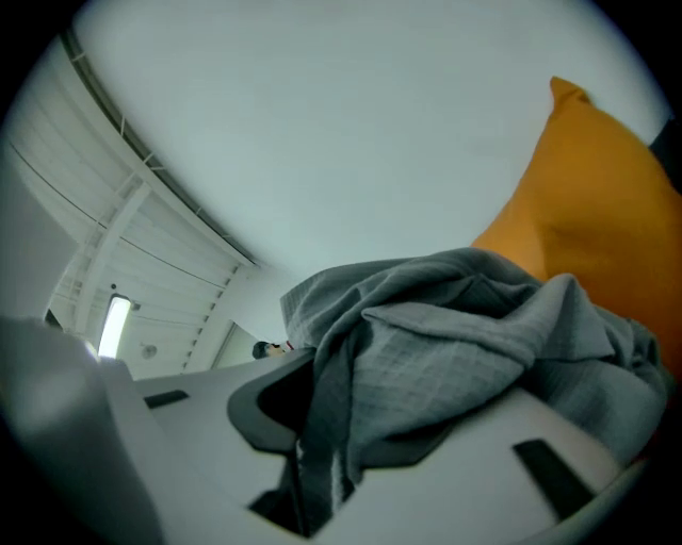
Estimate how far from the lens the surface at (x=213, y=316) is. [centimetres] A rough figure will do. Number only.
181

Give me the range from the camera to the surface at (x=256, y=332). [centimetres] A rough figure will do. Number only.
182

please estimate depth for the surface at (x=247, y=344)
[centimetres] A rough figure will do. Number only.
193

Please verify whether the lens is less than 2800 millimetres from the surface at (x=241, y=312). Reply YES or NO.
YES

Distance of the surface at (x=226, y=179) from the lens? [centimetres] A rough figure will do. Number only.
52

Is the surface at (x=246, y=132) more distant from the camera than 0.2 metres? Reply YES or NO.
YES

